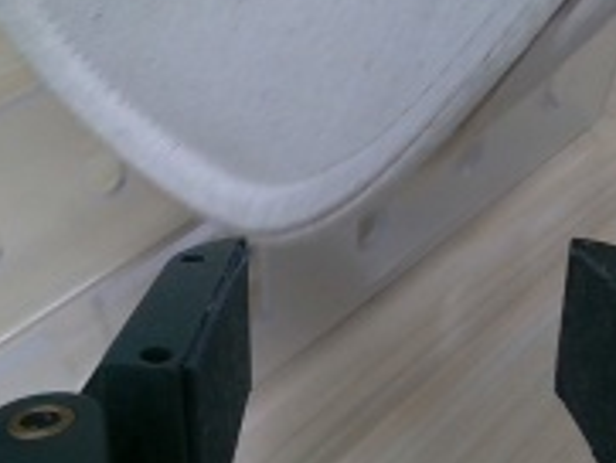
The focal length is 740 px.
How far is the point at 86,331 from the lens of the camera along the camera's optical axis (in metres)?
0.215

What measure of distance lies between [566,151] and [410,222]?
72mm

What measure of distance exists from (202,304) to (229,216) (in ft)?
0.247

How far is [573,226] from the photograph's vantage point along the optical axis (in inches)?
9.17

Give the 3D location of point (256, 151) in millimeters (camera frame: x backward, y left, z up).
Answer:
(-166, 11, 17)

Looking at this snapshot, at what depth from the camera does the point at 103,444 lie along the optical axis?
6.8 cm

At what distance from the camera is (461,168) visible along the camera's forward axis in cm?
23.2

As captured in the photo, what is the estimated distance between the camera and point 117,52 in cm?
18.1

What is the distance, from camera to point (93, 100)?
17.9 centimetres

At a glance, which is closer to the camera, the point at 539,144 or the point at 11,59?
the point at 539,144

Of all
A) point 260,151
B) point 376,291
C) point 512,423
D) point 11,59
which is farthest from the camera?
point 11,59

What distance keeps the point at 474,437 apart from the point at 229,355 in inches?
4.56

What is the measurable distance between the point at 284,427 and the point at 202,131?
8.0 cm

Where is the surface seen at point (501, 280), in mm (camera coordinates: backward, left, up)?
(-221, -59, -15)

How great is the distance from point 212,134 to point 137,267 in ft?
0.230

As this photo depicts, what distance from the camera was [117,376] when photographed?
3.01 inches

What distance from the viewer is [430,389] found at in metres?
0.199

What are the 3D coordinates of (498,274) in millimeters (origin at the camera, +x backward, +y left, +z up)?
(-223, -59, -13)

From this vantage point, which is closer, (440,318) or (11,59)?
(440,318)

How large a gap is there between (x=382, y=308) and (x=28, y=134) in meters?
0.106

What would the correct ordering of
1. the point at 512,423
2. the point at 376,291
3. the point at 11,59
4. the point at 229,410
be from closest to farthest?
1. the point at 229,410
2. the point at 512,423
3. the point at 376,291
4. the point at 11,59

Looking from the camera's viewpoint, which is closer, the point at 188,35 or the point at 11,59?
the point at 188,35

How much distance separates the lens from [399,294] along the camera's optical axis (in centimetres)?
22.1
